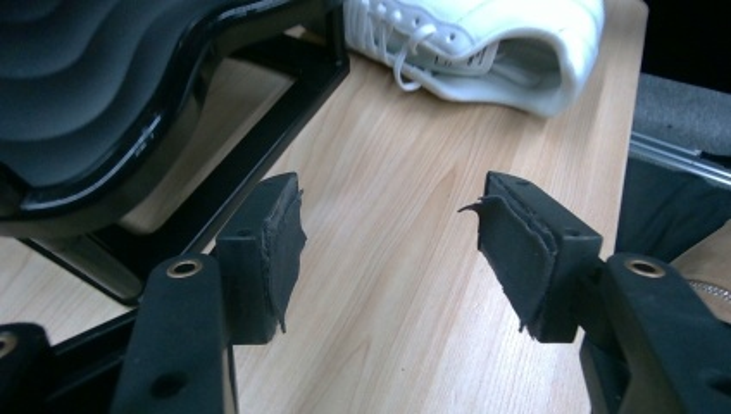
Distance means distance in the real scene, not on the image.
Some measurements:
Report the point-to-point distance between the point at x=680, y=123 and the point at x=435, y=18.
About 1.384 m.
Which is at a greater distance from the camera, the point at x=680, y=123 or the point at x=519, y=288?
The point at x=680, y=123.
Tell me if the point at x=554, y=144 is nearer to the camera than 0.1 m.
Nope.
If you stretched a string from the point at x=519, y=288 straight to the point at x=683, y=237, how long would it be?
About 0.359 m.
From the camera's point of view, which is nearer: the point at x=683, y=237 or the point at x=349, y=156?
The point at x=349, y=156.
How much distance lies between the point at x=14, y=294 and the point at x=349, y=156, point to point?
About 0.236 m.
